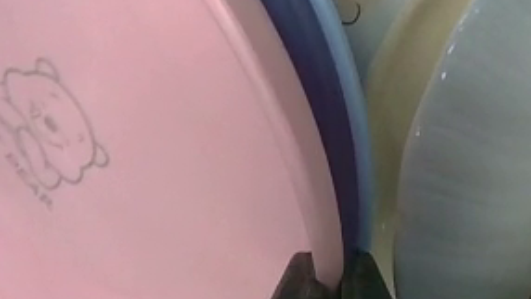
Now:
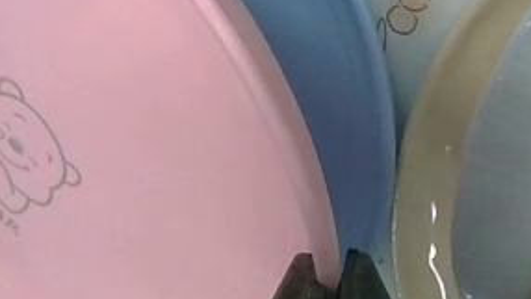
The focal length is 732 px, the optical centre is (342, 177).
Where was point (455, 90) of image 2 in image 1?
[403, 88]
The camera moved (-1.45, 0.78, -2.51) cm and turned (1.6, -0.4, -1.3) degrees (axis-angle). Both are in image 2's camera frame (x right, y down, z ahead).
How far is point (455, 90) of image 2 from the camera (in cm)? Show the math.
Same point in image 1: (403, 88)
Lens distortion: small
Corrected for the turn = (403, 88) rotated by (-1.6, 0.4, 1.3) degrees = (410, 110)
Disparity in x = 410 - 455 = -45 px
Pixels from centre = 410 - 342 = 68 px
Depth = (focal length * move right - pixels from centre * move ahead) / disparity = (732 * (-1.45) - 68 * (-2.51)) / (-45) = (-1061.4 - (-170.68)) / (-45) = -890.72 / (-45) = 19.8 cm
